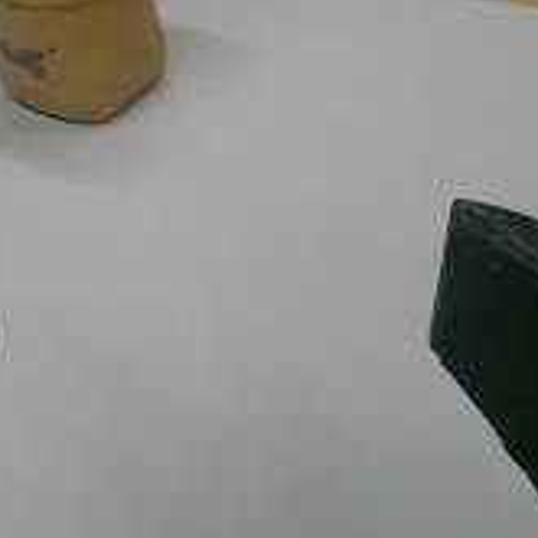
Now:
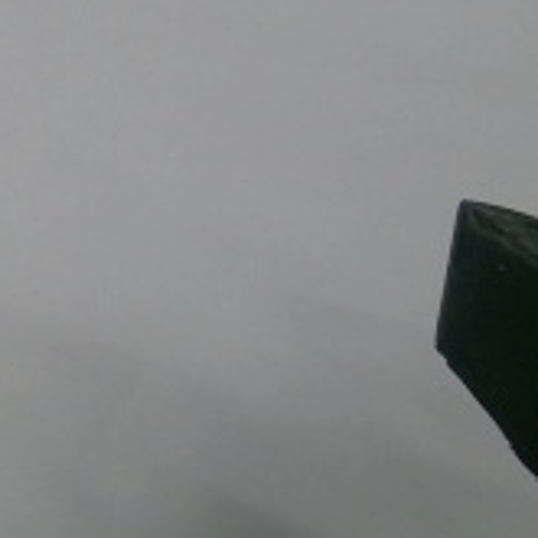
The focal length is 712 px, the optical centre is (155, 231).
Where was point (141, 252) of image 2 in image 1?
[455, 483]
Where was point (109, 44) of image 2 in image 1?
[390, 221]
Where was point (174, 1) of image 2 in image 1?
[451, 178]
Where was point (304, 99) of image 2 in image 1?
out of view
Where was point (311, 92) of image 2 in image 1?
out of view
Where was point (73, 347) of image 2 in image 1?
out of view
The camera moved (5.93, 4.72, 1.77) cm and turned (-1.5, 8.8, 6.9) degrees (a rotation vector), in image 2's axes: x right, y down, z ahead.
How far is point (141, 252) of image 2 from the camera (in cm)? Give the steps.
Same point in image 1: (455, 483)
Lens distortion: small
Without the rotation = (455, 483) rotated by (1.5, -8.8, -6.9) degrees = (356, 421)
Disparity in x = 356 - 141 = 215 px
Pixels from centre = 356 - 155 = 201 px
Depth = (focal length * move right - pixels from centre * move ahead) / disparity = (712 * 5.93 - 201 * 1.77) / 215 = (4222.16 - 355.77) / 215 = 3866.39 / 215 = 18.0 cm
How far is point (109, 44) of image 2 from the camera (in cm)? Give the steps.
Same point in image 1: (390, 221)
Lens distortion: small
Without the rotation = (390, 221) rotated by (1.5, -8.8, -6.9) degrees = (270, 182)
Disparity in x = 270 - 109 = 161 px
Pixels from centre = 270 - 155 = 115 px
Depth = (focal length * move right - pixels from centre * move ahead) / disparity = (712 * 5.93 - 115 * 1.77) / 161 = (4222.16 - 203.55) / 161 = 4018.61 / 161 = 25.0 cm
